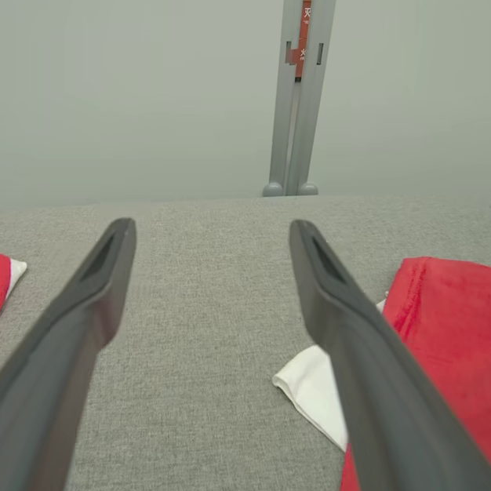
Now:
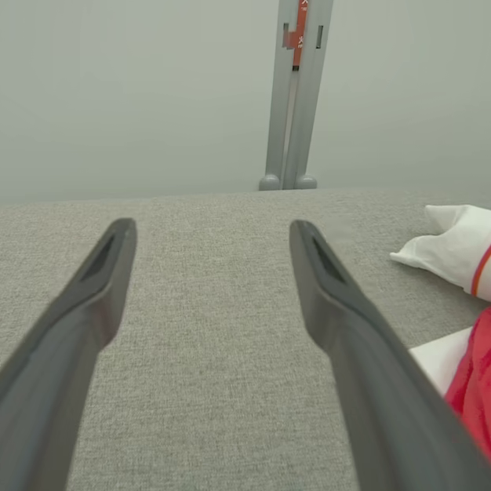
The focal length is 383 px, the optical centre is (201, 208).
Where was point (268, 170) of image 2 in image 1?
[271, 178]
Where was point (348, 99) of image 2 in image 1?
[347, 111]
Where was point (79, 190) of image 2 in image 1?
[93, 195]
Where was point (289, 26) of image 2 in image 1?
[291, 43]
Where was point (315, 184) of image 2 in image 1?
[316, 191]
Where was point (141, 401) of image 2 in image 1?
[166, 371]
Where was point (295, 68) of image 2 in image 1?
[297, 81]
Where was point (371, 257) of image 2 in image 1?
[364, 255]
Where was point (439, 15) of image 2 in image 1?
[432, 33]
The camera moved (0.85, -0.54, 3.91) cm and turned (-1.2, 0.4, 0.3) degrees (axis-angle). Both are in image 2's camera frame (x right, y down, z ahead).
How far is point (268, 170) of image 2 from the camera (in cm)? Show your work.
Same point in image 1: (271, 178)
Lens distortion: small
With the camera's turn undone = (271, 178) rotated by (1.2, -0.4, -0.3) degrees = (268, 170)
Parallax in x = 268 − 268 = 0 px, too small to triangulate
Depth by eye ≈ 71.5 cm
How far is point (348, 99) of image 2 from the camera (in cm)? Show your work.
Same point in image 1: (347, 111)
Lens distortion: small
With the camera's turn undone = (347, 111) rotated by (1.2, -0.4, -0.3) degrees = (344, 102)
Parallax in x = 344 − 348 = -4 px, too small to triangulate
Depth by eye ≈ 64.7 cm
